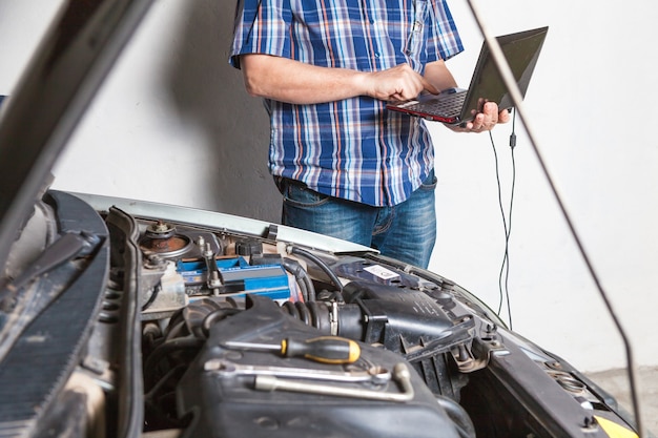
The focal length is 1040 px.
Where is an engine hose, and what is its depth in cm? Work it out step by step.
Location: (329, 317)
Edge pixels: (282, 306), (366, 327)
Apparent size = √((366 - 282)² + (327 - 306)²) = 87 px
Actual size ≈ 14.5 cm
Depth = focal length · actual size / apparent size = 1040 · 14.5 / 87 = 173.3 cm
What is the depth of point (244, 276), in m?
1.919
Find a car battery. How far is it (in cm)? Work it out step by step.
Location: (235, 278)
Edge pixels: (178, 271), (289, 284)
Apparent size = √((289 - 178)² + (284 - 271)²) = 112 px
Actual size ≈ 20.6 cm
Depth = focal length · actual size / apparent size = 1040 · 20.6 / 112 = 191.3 cm
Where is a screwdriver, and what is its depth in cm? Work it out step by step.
Location: (309, 349)
Edge pixels: (224, 345), (360, 351)
Apparent size = √((360 - 224)² + (351 - 345)²) = 136 px
Actual size ≈ 19.6 cm
Depth = focal length · actual size / apparent size = 1040 · 19.6 / 136 = 149.9 cm
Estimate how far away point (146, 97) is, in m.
2.930
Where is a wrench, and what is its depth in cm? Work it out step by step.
Location: (295, 372)
Edge pixels: (205, 368), (390, 378)
Apparent size = √((390 - 205)² + (378 - 368)²) = 185 px
Actual size ≈ 26.2 cm
Depth = focal length · actual size / apparent size = 1040 · 26.2 / 185 = 147.3 cm
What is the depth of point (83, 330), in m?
1.442
